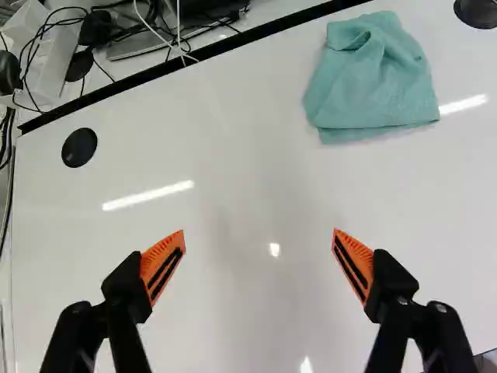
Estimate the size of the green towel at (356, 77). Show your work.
Actual size ≈ 18.9 cm
Edge pixels: (307, 89), (427, 62)
Size in pixels = √((427 − 307)² + (89 − 62)²) = 123 px
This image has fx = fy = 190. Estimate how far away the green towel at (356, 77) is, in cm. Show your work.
Depth = focal length × actual size / size in pixels = 190 × 18.9 / 123 = 29.2 cm
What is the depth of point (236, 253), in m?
0.29
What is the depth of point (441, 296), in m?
0.24
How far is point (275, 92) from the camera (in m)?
0.34
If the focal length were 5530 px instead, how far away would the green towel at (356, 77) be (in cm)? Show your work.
Depth = focal length × actual size / size in pixels = 5530 × 18.9 / 123 = 849.7 cm
